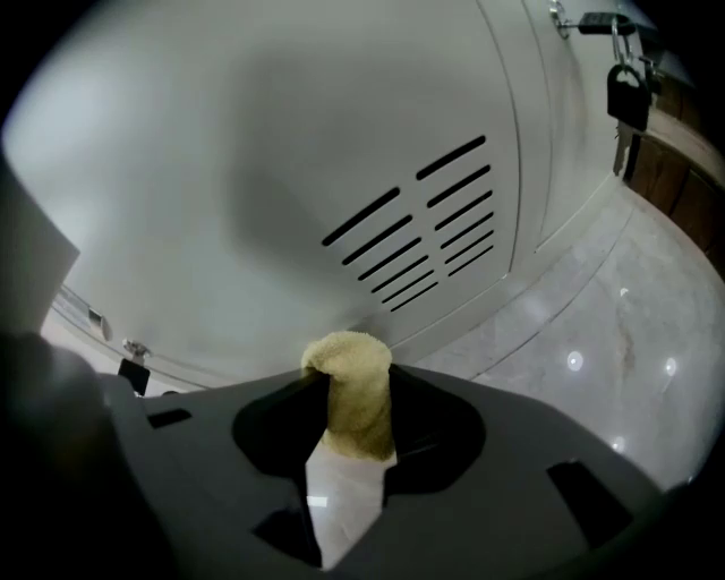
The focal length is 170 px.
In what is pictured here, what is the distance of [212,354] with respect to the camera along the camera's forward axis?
7.6 cm

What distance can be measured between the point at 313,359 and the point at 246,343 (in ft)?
0.12

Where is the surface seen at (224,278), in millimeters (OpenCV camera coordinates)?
(-49, -3, 51)

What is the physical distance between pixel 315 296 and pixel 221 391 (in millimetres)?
54

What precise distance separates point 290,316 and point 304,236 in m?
0.04

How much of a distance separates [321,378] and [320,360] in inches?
0.50

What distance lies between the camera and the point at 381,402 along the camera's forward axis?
0.09 meters

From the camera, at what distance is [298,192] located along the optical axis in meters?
0.04

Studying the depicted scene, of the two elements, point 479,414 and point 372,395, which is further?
point 372,395

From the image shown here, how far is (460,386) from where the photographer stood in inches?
2.39

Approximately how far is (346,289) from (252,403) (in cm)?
5.6

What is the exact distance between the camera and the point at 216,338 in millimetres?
68

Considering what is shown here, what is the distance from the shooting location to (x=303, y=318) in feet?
0.25

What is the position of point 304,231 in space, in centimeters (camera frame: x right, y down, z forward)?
(-1.8, -1.6, 4.9)

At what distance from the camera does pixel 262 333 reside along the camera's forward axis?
0.247 feet

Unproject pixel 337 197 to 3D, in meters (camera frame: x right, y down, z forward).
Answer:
(-0.007, -0.025, 0.045)

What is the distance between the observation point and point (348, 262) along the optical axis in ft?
0.20

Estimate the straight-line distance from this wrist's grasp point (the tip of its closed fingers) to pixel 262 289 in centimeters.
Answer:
7.7

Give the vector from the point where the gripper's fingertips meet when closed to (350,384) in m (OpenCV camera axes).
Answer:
(0.000, 0.001, -0.021)

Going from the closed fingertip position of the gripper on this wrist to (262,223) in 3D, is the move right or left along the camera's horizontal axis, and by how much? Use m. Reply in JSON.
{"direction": "left", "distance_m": 0.022}

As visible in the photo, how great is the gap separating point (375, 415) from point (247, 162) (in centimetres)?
12.1

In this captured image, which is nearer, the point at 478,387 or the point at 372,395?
the point at 478,387

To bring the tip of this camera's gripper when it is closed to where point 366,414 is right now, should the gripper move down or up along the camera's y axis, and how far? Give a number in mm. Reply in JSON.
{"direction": "down", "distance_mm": 20}

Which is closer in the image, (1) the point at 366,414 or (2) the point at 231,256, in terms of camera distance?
(2) the point at 231,256

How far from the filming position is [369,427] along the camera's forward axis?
3.26 inches
